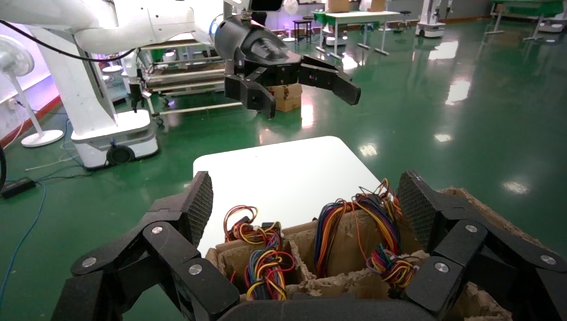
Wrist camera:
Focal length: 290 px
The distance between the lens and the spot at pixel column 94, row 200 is 72 inches.
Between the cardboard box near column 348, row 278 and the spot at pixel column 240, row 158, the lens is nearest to the cardboard box near column 348, row 278.
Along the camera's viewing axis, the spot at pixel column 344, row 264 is 17 inches out.
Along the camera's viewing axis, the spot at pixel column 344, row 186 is 35 inches out.
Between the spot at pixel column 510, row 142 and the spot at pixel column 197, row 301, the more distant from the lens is the spot at pixel column 510, row 142.
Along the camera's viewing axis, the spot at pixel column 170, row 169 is 82 inches out.
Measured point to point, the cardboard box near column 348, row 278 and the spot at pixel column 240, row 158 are 29 inches apart.
